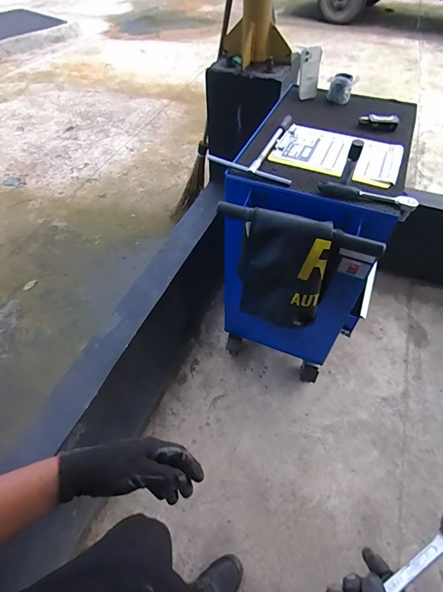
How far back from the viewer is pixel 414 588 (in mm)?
1082

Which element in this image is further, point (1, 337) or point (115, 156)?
point (115, 156)

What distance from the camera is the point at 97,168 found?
2.36 m

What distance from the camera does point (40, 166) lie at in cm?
231.0

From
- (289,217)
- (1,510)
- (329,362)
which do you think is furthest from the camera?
(329,362)

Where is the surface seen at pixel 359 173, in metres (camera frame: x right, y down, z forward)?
(0.362, -0.321, 0.880)

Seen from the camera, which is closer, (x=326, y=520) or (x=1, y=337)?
(x=326, y=520)

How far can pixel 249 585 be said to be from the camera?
108.7cm

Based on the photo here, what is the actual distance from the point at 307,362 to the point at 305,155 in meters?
0.82

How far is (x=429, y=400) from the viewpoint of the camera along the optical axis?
1.43 metres

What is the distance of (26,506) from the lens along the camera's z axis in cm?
37.0

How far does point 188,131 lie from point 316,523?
2616 millimetres

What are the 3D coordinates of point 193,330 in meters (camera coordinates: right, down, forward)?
(-0.142, 0.179, 1.724)

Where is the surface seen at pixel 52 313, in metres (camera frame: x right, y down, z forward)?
(-0.859, 0.091, 1.710)

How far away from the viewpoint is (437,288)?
1.80m

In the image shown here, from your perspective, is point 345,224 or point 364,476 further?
point 364,476

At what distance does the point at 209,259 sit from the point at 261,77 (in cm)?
72.8

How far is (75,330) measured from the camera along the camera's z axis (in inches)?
64.66

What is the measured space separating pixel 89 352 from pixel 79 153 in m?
1.85

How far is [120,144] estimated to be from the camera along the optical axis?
8.263ft

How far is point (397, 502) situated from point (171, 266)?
1.21 m

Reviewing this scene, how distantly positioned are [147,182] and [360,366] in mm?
1708

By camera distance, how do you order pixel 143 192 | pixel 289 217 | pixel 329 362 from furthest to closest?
pixel 143 192 > pixel 329 362 > pixel 289 217
